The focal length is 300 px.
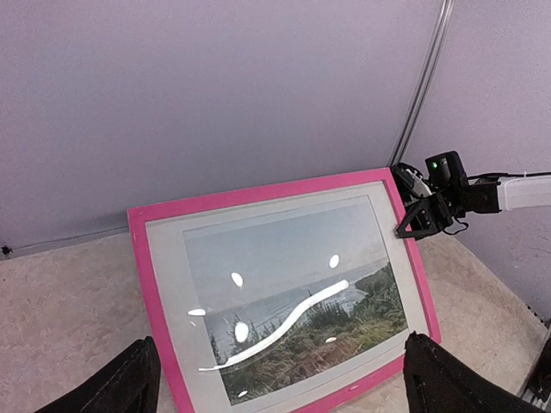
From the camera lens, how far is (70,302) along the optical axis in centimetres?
42.0

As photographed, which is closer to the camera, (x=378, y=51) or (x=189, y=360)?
(x=189, y=360)

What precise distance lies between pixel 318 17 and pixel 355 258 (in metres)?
0.488

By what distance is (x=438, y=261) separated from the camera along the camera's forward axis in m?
0.683

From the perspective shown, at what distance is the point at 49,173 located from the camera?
0.451 meters

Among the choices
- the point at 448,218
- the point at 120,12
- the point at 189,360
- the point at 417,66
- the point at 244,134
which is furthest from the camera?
the point at 417,66

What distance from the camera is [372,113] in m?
0.807

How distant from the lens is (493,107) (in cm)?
66.1

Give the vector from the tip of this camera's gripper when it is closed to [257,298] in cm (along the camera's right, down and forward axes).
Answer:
(-2.5, 6.6, 28.5)

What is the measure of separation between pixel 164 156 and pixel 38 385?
18.59 inches

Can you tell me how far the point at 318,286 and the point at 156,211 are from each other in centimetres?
24.0

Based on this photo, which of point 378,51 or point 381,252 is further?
point 378,51

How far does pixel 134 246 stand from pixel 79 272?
24.3 cm

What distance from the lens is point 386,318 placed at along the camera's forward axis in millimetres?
429

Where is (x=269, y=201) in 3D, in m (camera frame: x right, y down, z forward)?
(-0.010, -0.007, 0.424)

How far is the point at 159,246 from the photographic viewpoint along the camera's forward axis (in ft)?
1.168

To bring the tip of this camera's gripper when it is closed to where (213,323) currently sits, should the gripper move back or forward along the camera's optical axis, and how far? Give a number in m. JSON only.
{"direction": "forward", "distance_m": 0.254}

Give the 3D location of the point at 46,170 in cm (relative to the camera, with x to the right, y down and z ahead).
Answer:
(-42.0, -6.6, 44.5)

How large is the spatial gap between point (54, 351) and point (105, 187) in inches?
12.76

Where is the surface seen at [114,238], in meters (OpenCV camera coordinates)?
(-0.330, 0.065, 0.558)

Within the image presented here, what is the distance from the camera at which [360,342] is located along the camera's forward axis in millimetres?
403

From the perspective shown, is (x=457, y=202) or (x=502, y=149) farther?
(x=502, y=149)

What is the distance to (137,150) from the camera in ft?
1.743

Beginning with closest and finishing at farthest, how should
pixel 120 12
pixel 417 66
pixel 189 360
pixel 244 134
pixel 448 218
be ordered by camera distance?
pixel 189 360 → pixel 120 12 → pixel 448 218 → pixel 244 134 → pixel 417 66

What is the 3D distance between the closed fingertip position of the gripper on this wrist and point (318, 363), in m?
0.326

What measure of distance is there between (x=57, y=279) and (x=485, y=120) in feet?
3.575

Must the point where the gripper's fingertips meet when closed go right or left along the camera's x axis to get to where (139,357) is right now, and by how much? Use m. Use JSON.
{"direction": "left", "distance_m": 0.044}
